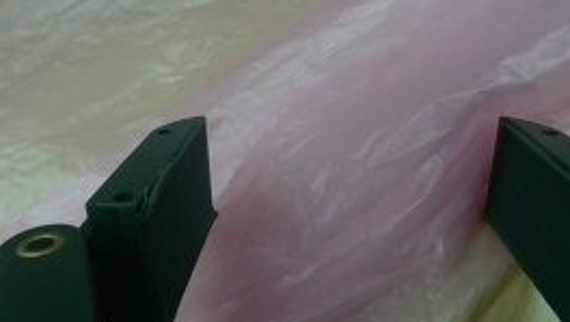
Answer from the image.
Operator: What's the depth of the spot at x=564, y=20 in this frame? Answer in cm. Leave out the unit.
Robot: 10.1
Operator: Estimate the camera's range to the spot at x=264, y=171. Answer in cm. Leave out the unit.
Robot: 10.2
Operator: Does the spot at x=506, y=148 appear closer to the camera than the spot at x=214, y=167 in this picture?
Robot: yes
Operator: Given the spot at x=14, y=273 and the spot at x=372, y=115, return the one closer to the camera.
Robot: spot at x=14, y=273
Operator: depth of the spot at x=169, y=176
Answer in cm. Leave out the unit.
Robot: 7.8
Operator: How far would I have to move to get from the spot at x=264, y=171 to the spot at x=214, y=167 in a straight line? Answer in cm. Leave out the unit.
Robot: 1.3
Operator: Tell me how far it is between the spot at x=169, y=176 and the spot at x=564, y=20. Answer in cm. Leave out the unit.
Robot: 9.2
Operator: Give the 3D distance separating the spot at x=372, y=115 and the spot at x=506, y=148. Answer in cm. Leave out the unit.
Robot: 2.8
